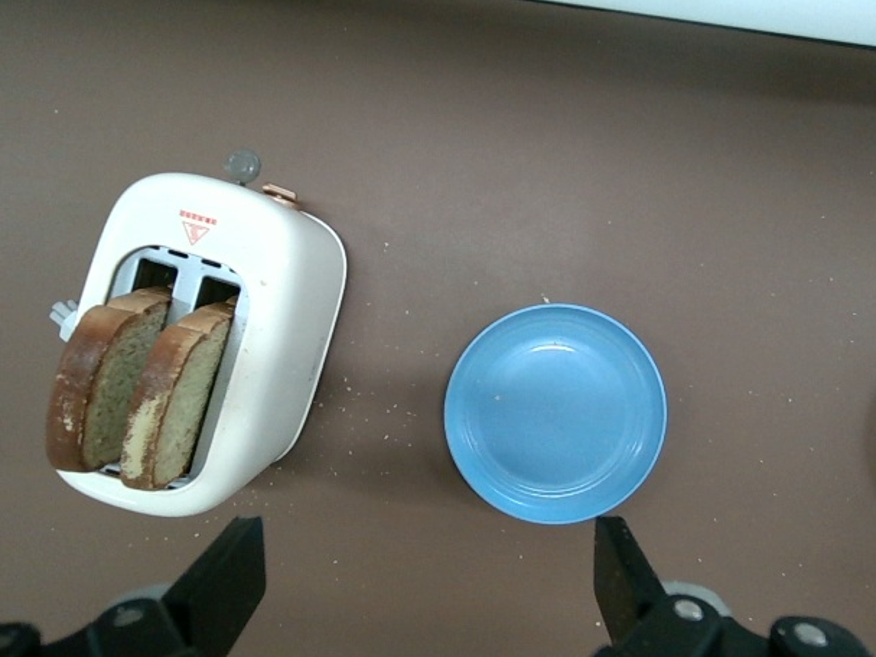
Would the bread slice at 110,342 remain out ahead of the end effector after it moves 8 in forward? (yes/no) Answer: No.
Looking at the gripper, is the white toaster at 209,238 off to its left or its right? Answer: Left.
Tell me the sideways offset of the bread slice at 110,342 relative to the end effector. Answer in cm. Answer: Left 18.1 cm.
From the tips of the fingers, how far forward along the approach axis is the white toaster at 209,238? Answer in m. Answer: 0.194 m.
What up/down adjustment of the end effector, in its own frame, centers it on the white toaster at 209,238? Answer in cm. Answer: Up 9.4 cm.
